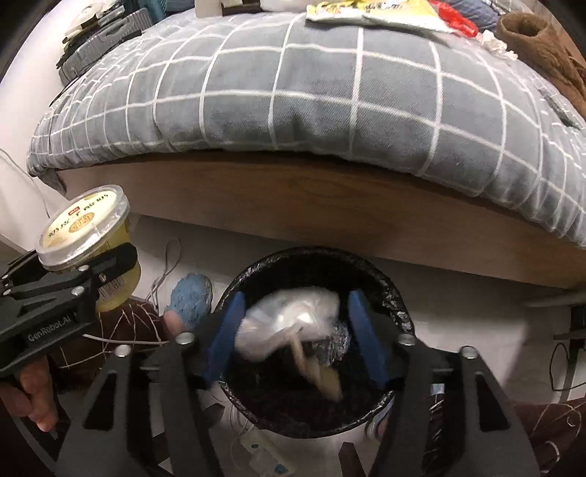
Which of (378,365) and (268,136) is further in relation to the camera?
(268,136)

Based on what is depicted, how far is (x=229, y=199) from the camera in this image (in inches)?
9.83

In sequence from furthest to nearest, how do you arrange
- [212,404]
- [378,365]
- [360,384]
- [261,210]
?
[212,404]
[360,384]
[261,210]
[378,365]

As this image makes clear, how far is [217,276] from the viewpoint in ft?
1.92

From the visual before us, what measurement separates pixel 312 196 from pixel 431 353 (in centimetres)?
17.0

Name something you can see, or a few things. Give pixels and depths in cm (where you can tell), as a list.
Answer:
- crinkly white bag [293, 319]
- brown wooden bed frame board [293, 206]: 23.4 cm
- checked quilt [330, 92]: 10.5 cm
- round black bin [389, 297]: 28.3 cm

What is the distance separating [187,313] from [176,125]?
468mm

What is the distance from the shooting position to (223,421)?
424mm

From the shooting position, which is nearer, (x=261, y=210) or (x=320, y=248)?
(x=261, y=210)

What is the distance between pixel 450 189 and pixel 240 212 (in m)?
0.23

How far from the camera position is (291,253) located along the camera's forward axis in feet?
1.06

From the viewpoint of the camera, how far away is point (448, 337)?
45.7 centimetres

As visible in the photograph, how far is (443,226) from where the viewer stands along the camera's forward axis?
192 millimetres

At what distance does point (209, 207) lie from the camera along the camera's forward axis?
0.28 metres

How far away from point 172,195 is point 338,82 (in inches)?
10.14

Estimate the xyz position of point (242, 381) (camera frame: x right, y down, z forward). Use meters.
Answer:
(-0.079, 0.218, 0.290)

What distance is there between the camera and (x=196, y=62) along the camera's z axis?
11.5cm

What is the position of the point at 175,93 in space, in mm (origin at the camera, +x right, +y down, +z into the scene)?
(-84, -103, 121)
